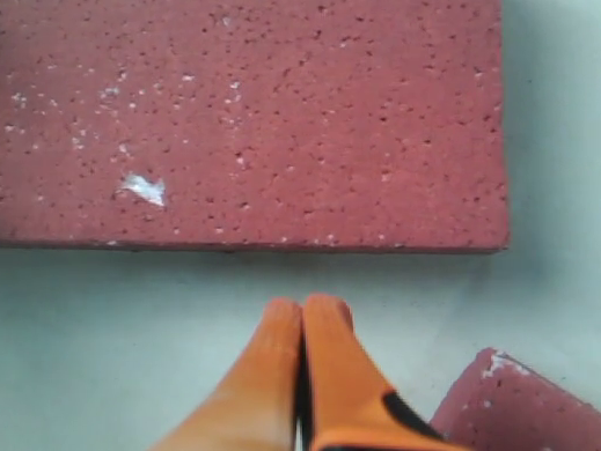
Prompt: Please determine whether point <373, 138> is closer to the camera than point <447, 350>. Write 1 for yes and 0 for no.
Response: 1

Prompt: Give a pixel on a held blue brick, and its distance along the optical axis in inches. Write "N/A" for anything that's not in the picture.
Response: N/A

Prompt: How far does point <447, 31> sit from point <270, 318>?
Response: approx 4.9 in

Prompt: How far is the laid brick at <552, 420> away from point <422, 328>? Write "N/A" for anything that's not in the picture.
Response: I'd say 2.6 in.

